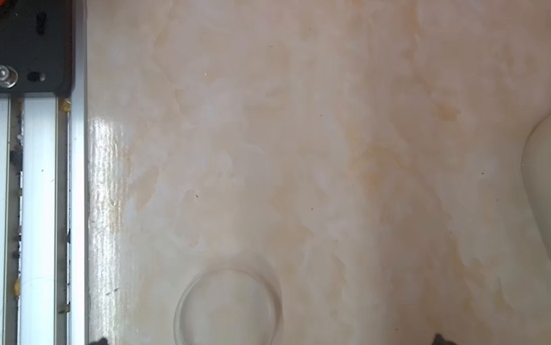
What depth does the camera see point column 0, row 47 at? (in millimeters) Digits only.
217
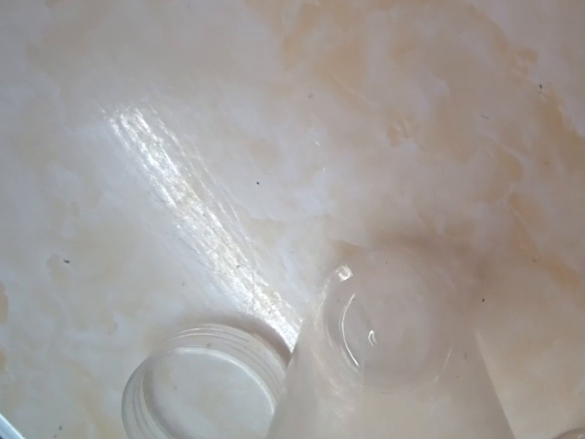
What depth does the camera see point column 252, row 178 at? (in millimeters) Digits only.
174
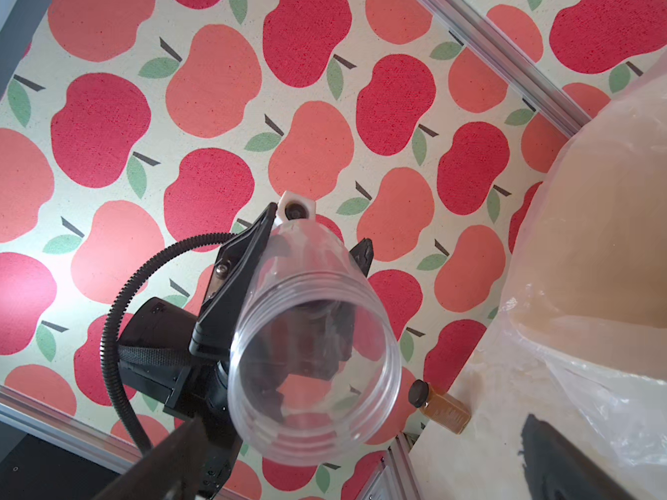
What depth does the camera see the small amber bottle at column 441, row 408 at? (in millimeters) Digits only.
569
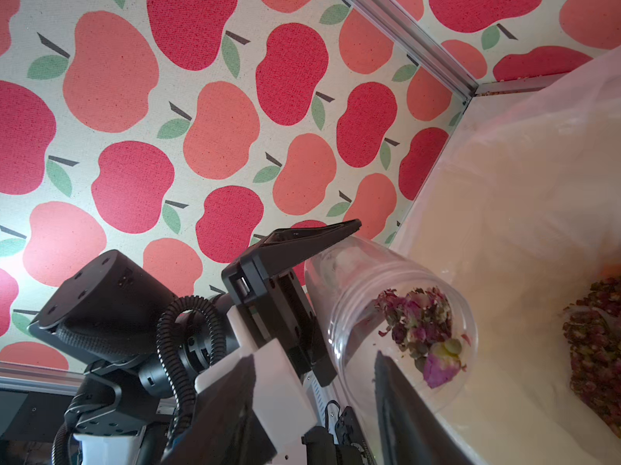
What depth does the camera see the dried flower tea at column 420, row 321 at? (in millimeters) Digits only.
126
